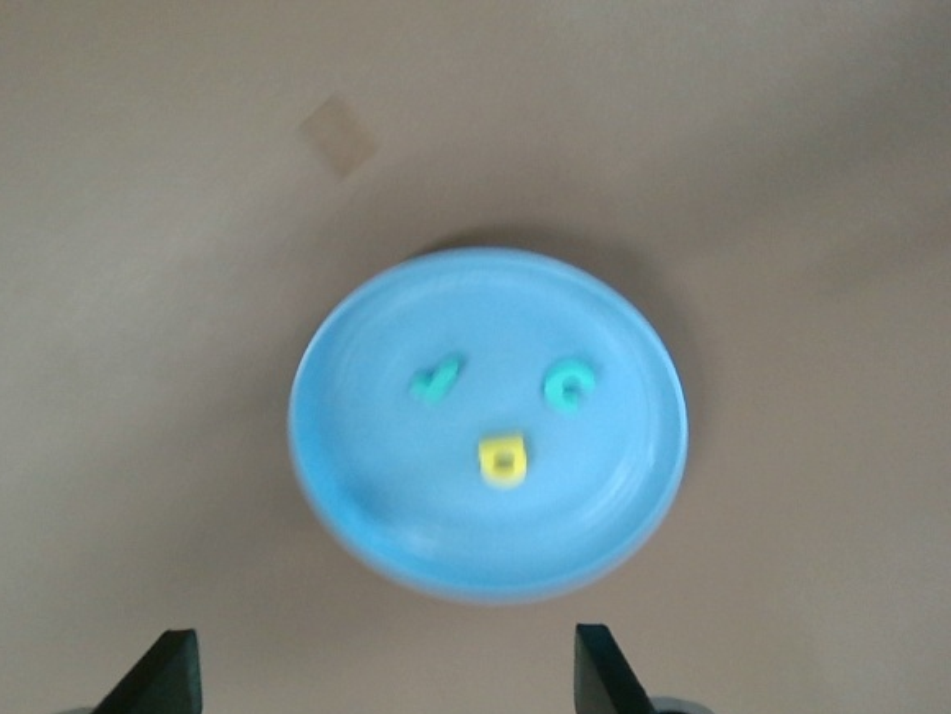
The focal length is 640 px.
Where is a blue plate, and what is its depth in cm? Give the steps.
Location: (489, 425)
Opposite edges: (289, 425), (686, 425)
Size in pixels = 686 − 289 = 397 px
Actual size ≈ 19.5 cm
Depth = focal length × actual size ÷ size in pixels = 640 × 19.5 ÷ 397 = 31.4 cm
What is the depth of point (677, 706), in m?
0.410
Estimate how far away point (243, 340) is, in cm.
33.2
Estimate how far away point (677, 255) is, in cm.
28.9
